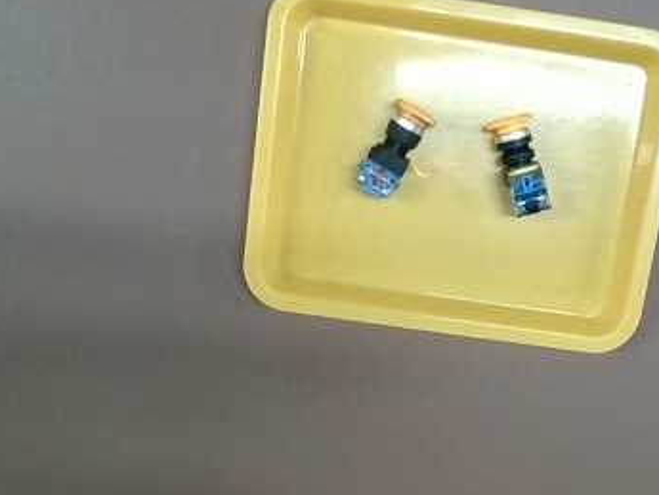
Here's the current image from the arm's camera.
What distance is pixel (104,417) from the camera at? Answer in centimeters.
68.5 centimeters
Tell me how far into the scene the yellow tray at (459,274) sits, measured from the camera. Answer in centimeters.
63.0 centimeters
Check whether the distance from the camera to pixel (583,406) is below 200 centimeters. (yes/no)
Yes
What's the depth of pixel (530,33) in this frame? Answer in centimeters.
58.4 centimeters
